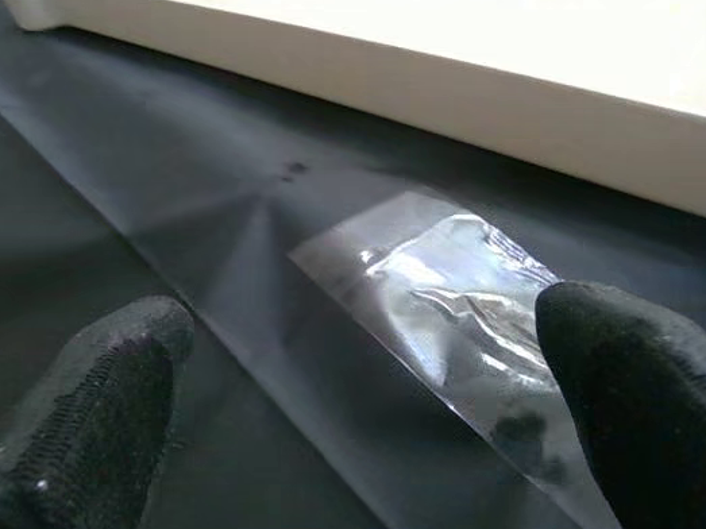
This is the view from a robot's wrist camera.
Relative to the camera, is the spot at pixel (77, 228) nearer than the spot at pixel (590, 432)? Answer: No
Estimate the distance from the camera to the spot at pixel (428, 188). [centimetres] Leave out the unit. Answer: 17.8
What distance separates the spot at pixel (535, 495) from the camera? [centimetres] Leave out the unit. Answer: 10.7
